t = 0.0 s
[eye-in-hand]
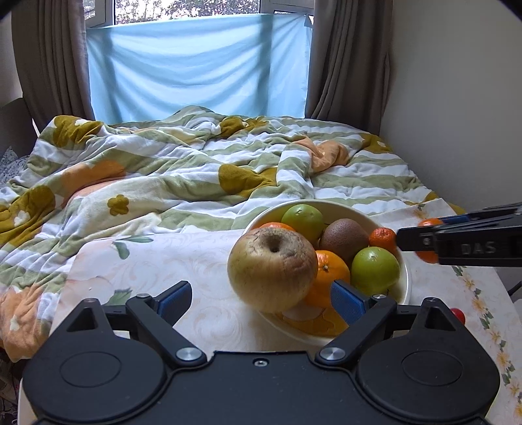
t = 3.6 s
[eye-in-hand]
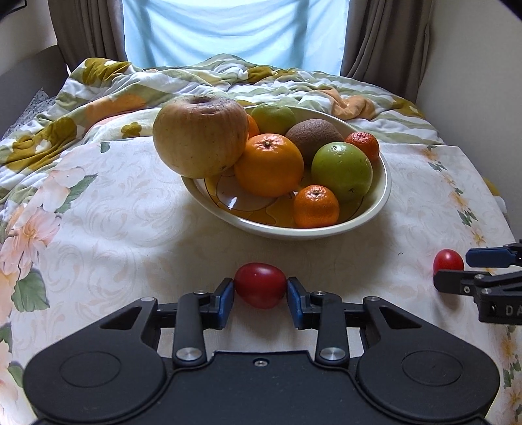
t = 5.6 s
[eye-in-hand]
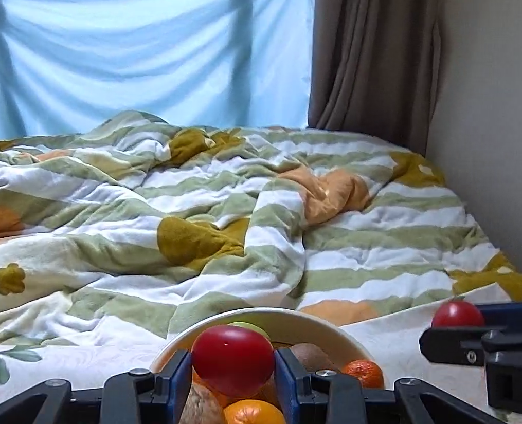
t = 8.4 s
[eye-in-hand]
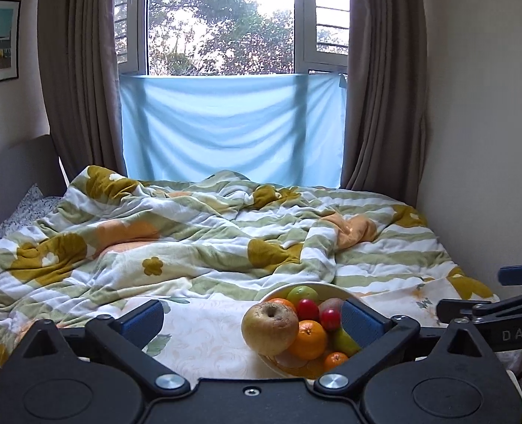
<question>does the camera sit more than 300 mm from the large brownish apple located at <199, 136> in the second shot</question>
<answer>no</answer>
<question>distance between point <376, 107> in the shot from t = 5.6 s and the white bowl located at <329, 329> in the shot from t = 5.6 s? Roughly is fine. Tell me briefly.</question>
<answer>About 1193 mm apart.</answer>
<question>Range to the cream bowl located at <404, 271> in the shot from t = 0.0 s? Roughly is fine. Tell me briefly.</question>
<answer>Depth: 237 mm.</answer>
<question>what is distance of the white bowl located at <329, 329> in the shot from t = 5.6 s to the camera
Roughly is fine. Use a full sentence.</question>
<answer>The camera is 312 mm from the white bowl located at <329, 329> in the shot from t = 5.6 s.</answer>
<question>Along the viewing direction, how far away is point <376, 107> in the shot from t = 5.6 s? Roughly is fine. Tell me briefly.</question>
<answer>It's about 1336 mm away.</answer>
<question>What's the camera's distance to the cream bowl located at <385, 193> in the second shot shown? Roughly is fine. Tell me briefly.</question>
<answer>It's roughly 181 mm from the lens.</answer>
